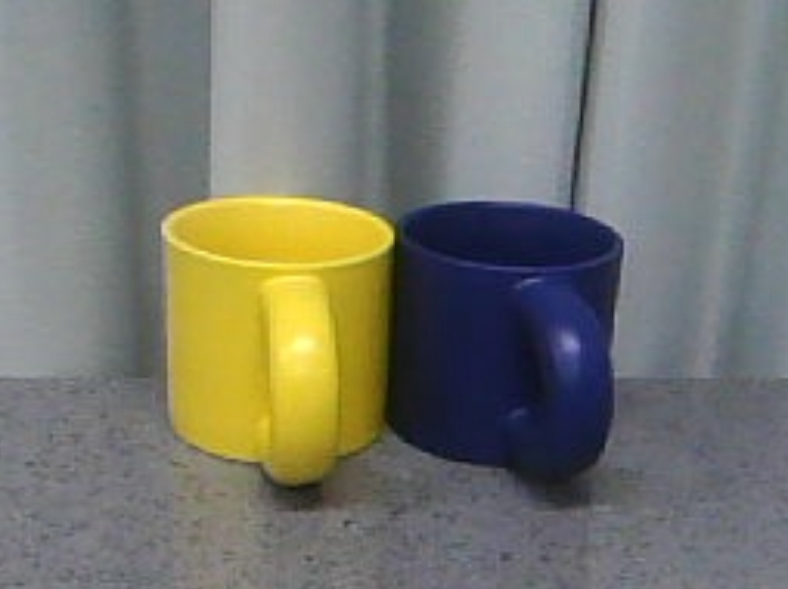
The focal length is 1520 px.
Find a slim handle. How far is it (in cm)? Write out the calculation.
Location: (556, 435)
Endpoints: (555, 480), (569, 285)
Size in pixels = sqrt((569 - 555)^2 + (480 - 285)^2) = 196 px
Physical size ≈ 7.2 cm
Distance = focal length * physical size / size in pixels = 1520 * 7.2 / 196 = 55.8 cm
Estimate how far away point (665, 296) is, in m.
0.667
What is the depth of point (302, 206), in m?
0.619
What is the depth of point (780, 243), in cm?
67.0
